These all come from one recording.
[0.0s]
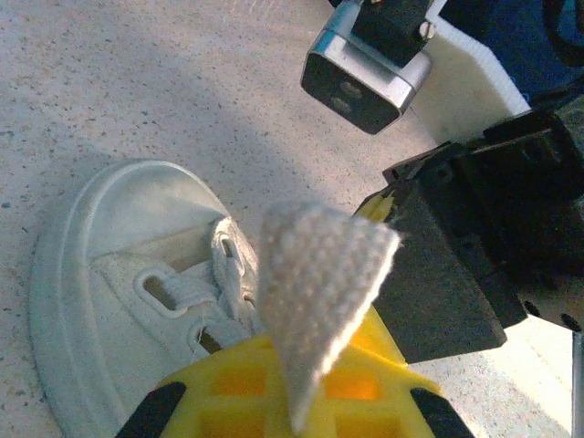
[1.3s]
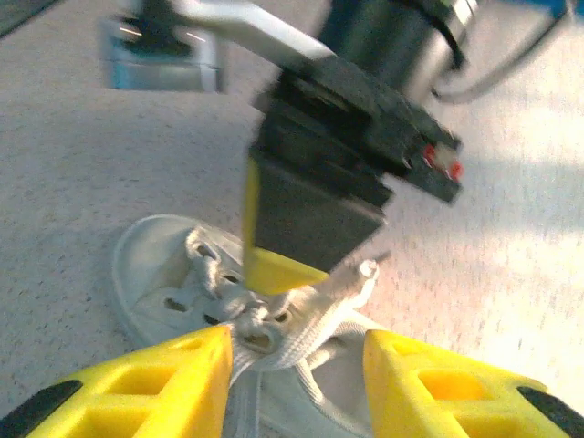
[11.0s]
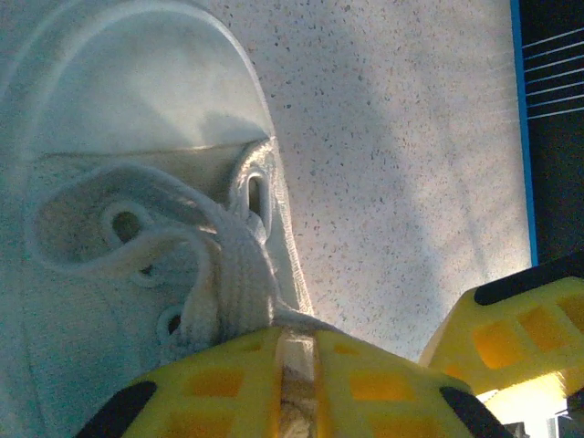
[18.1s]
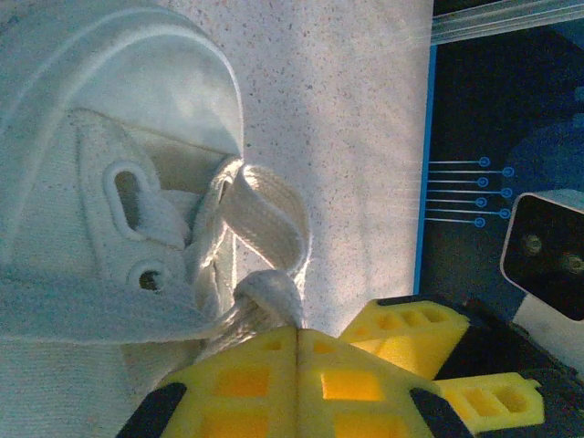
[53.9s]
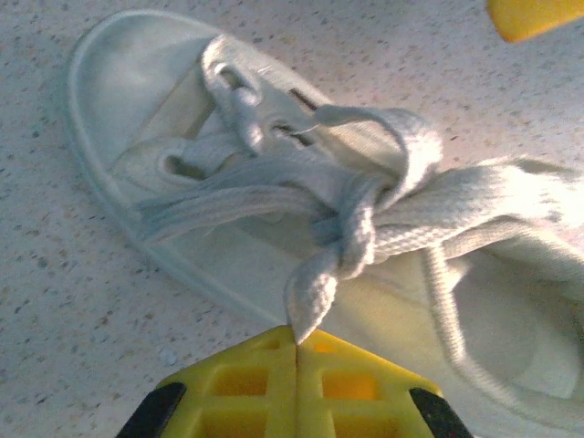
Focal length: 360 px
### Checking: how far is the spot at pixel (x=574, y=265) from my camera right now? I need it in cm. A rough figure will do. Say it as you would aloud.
Ten centimetres.

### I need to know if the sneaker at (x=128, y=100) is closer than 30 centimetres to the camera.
Yes.

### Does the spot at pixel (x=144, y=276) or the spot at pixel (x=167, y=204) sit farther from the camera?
The spot at pixel (x=144, y=276).

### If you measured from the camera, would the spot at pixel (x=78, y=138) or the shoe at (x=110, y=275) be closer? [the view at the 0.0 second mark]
The shoe at (x=110, y=275).

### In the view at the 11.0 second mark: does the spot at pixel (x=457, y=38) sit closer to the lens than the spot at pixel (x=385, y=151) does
No.

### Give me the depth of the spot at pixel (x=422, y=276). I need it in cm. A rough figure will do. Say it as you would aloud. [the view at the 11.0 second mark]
Thirty centimetres.

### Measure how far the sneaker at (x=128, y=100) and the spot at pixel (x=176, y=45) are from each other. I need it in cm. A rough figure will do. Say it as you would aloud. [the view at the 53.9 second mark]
Three centimetres.

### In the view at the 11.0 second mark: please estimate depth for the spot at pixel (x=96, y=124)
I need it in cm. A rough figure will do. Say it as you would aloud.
Eight centimetres.

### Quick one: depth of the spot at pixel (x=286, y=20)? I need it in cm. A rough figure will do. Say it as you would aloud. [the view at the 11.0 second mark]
Nineteen centimetres.

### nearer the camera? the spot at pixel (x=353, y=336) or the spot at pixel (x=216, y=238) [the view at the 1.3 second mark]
The spot at pixel (x=353, y=336).

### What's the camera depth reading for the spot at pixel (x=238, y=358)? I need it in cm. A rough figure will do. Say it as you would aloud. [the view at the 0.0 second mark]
Seven centimetres.

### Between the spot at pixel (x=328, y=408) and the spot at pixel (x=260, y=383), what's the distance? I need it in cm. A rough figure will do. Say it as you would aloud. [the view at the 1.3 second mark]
Four centimetres.

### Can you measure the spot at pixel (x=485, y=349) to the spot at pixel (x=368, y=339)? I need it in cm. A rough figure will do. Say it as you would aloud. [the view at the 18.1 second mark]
Six centimetres.

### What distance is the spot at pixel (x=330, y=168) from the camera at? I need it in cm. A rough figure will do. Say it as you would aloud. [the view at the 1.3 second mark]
Fourteen centimetres.

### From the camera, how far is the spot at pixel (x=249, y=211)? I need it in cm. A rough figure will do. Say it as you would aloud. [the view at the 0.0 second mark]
Twenty-six centimetres.

